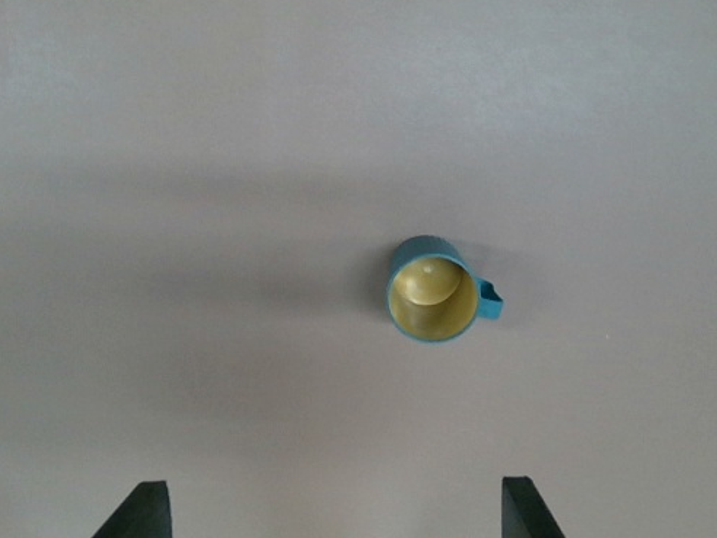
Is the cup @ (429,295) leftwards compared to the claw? no
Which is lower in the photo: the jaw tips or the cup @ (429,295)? the jaw tips
